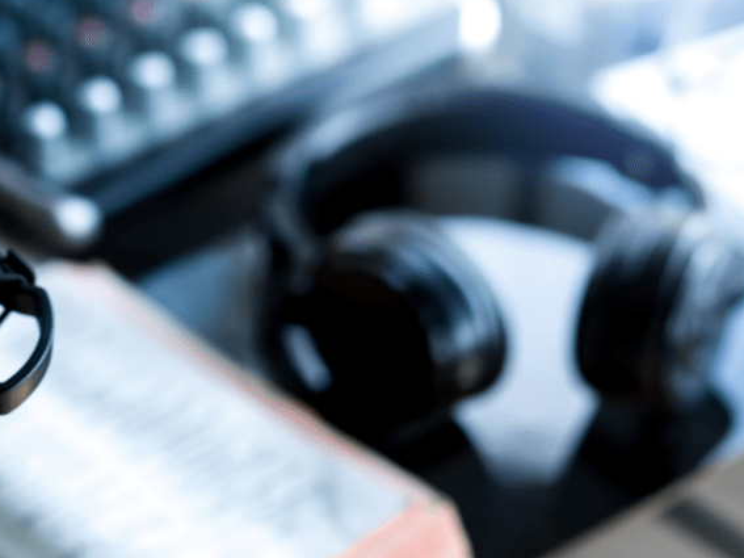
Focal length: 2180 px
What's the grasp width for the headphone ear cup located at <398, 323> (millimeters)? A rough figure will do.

71 mm

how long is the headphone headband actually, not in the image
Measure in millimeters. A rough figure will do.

179 mm

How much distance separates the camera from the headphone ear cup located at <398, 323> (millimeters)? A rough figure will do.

816 mm

